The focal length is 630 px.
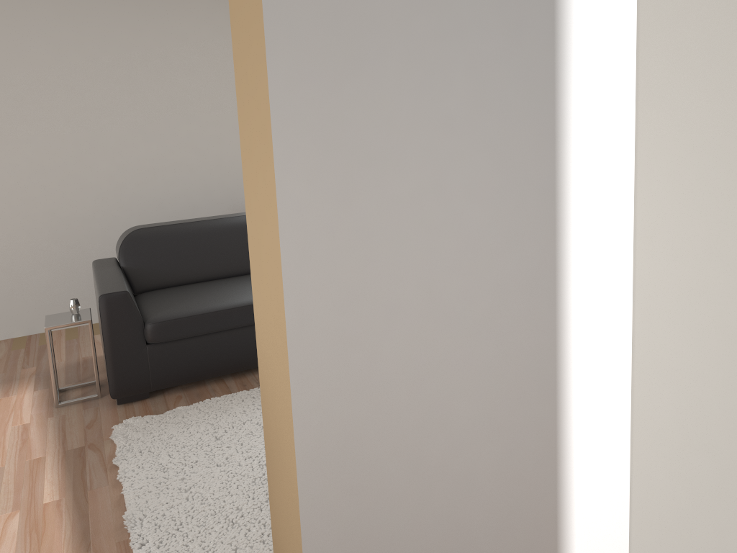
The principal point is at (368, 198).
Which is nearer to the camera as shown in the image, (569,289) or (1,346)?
(569,289)

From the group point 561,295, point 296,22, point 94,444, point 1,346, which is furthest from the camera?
point 1,346

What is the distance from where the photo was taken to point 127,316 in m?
3.42

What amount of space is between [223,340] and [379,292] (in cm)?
256

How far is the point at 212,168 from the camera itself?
5.13 meters

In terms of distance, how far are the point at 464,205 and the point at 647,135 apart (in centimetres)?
86

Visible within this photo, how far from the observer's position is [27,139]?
4547 millimetres

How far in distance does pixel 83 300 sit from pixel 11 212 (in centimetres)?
83

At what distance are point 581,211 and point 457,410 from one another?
569mm

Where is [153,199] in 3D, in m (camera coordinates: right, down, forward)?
(-1.68, 0.01, 4.97)

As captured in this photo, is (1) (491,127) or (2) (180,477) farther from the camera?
(2) (180,477)

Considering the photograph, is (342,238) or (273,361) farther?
(273,361)

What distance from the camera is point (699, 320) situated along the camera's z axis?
0.53m

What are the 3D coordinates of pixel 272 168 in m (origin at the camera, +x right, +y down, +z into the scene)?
(-0.19, -0.06, 1.22)

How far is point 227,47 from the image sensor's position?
5074 millimetres

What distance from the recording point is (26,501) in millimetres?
2672

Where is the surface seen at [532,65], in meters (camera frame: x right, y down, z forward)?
(0.37, -0.30, 1.45)

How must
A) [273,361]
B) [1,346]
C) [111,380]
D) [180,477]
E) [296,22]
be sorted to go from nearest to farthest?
[296,22] < [273,361] < [180,477] < [111,380] < [1,346]

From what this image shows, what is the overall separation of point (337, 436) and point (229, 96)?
4147mm

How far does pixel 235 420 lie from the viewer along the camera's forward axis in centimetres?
319

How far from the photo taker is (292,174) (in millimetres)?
1230

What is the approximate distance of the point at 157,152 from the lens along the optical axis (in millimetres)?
4936

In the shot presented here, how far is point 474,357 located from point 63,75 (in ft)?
13.7
